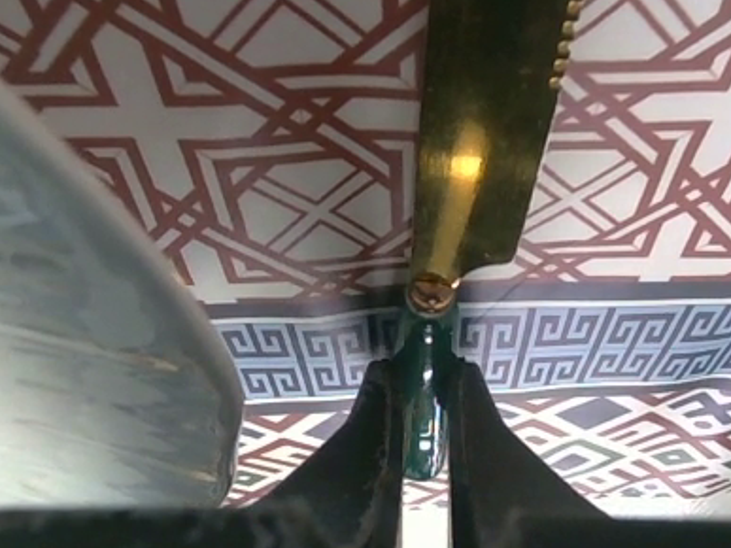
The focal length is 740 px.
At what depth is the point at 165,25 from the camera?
8.3 centimetres

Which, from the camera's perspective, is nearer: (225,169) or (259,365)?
(225,169)

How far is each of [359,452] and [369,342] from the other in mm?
49

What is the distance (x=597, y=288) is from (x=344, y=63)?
0.216ft

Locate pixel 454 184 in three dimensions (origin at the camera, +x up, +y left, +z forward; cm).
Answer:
(1.3, -1.3, 10.4)

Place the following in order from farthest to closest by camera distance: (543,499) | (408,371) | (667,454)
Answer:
(667,454)
(408,371)
(543,499)

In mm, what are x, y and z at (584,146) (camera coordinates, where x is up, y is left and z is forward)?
(17, -30, 98)

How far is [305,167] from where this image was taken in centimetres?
10.2

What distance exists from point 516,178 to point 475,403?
3.6 cm

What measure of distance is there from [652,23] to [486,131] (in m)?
0.024

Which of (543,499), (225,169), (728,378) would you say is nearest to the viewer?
(543,499)

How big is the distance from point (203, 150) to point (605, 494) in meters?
0.190

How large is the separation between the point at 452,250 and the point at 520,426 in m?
0.082

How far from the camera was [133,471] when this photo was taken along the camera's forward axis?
9.0cm

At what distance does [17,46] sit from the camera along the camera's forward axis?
0.281 feet

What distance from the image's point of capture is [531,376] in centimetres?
15.8

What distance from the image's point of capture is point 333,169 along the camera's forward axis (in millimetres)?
102

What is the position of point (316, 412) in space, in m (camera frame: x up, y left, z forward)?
(-0.032, 0.011, 0.171)

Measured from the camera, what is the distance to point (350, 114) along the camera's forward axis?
0.094 meters

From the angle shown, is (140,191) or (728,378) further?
(728,378)

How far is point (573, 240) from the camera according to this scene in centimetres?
11.7

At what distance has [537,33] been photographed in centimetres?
8.2

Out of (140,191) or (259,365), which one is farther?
(259,365)
